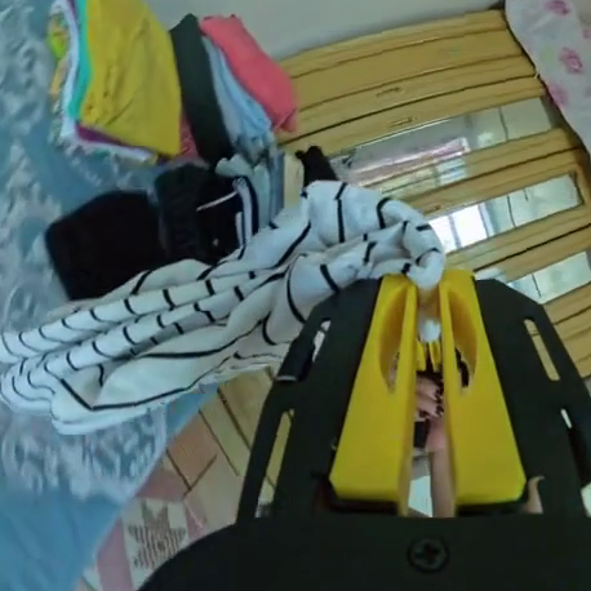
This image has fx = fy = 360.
Query: How far back from the lens is the spot at x=392, y=60? Use meters. Answer in JSON.
Result: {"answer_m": 1.46}
Query: How much is the distance from the spot at x=221, y=429 to the spot at x=324, y=57? Use meters. Answer in JSON.
Result: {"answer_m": 1.81}
Query: At what distance from the camera does the spot at x=545, y=231 appear? Use meters. Answer in JSON.
Result: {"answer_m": 1.48}
